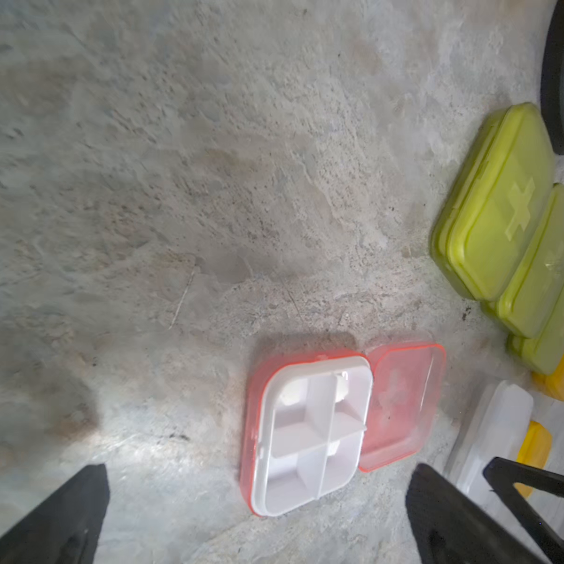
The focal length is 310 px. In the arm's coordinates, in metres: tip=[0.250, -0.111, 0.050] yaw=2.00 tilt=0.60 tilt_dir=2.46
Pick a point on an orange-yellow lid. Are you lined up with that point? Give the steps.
Orange-yellow lid: at (559, 384)
Spot straight below the gripper: (207, 412)
Gap right in the picture ≈ 0.341 m
Gap up in the picture ≈ -0.070 m, ignoring height (the point only appears above the landing spot because of the viewpoint)
Picture right, in the arm's axes = (cos(yaw), sin(yaw)) = (cos(2.00), sin(2.00)) = (-0.416, 0.909)
Picture up, in the arm's axes = (-sin(yaw), cos(yaw)) = (-0.909, -0.416)
Move = gap right · picture right + gap up · picture up = 0.341 · (-0.416, 0.909) + (-0.070) · (-0.909, -0.416) = (-0.078, 0.339) m
New position = tip + move = (0.250, -0.111) + (-0.078, 0.339) = (0.172, 0.228) m
Length of the move = √((-0.078)² + 0.339²) = 0.348 m
Lined up (within 0.02 m)? 0.348 ≥ 0.02, so no
